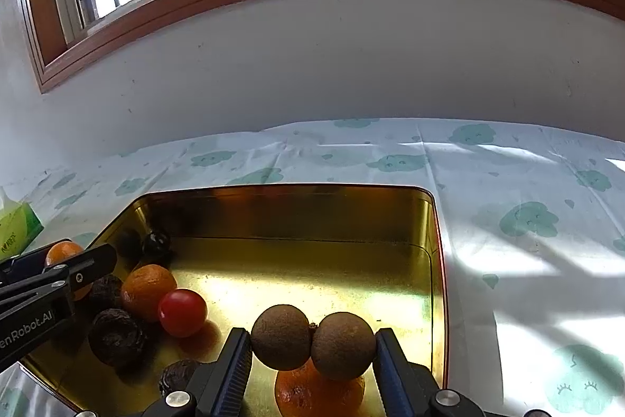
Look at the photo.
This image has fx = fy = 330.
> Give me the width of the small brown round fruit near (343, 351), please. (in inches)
It measures about 0.9 in.
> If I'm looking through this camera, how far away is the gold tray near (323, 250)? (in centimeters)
Close to 23.2 cm.
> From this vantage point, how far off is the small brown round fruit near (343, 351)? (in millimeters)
104 mm.
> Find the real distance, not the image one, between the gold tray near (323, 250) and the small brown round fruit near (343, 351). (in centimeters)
It's about 13.3 cm.
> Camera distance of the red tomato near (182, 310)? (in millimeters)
Close to 178 mm.
